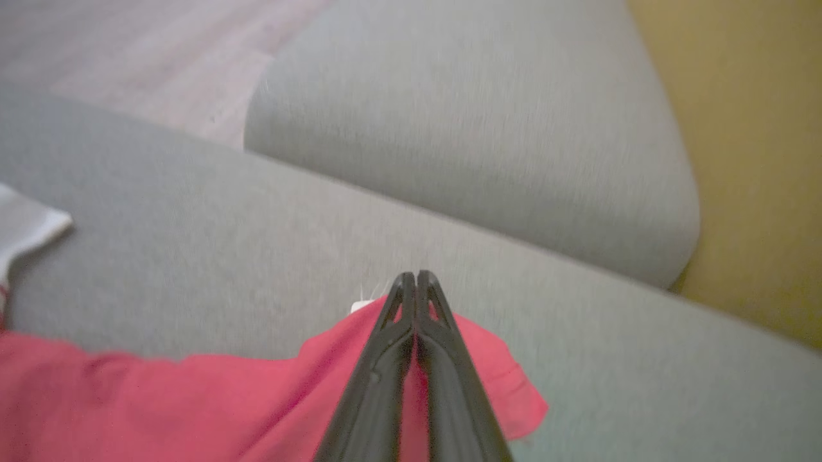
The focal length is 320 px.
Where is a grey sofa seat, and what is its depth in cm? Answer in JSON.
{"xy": [478, 106], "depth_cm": 35.2}
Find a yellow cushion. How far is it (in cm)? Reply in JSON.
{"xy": [758, 124], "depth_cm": 36.1}
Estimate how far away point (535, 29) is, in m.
0.48
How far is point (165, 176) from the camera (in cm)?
22.1
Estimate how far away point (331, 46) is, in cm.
38.8
